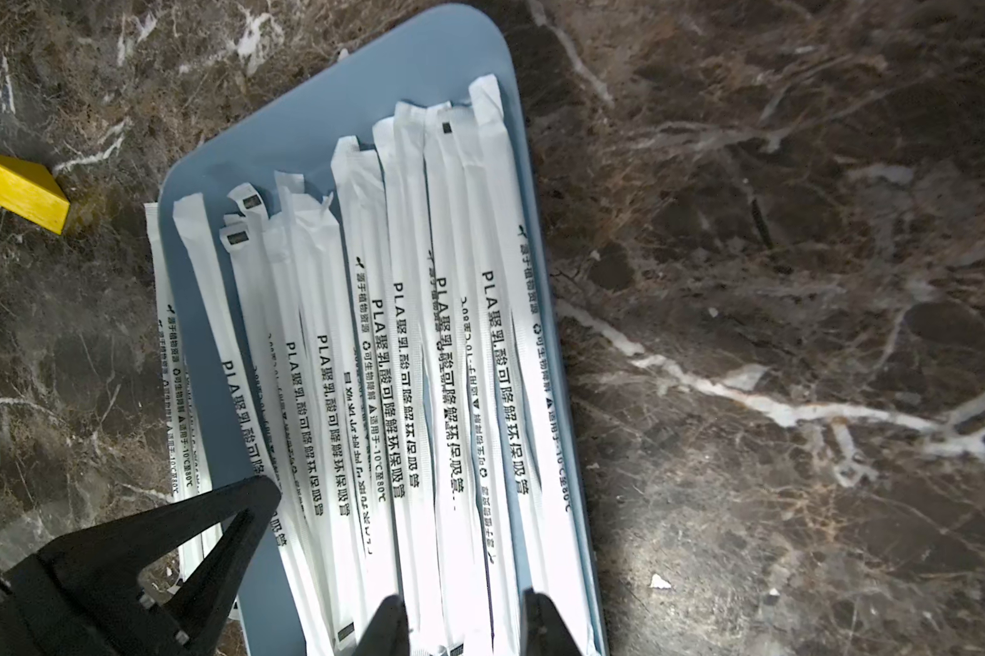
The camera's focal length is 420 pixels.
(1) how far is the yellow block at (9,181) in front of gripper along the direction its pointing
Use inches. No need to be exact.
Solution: 10 in.
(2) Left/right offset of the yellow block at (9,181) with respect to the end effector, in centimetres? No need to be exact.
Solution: 32 cm to the left.
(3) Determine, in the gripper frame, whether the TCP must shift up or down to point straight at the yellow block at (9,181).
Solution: Up.
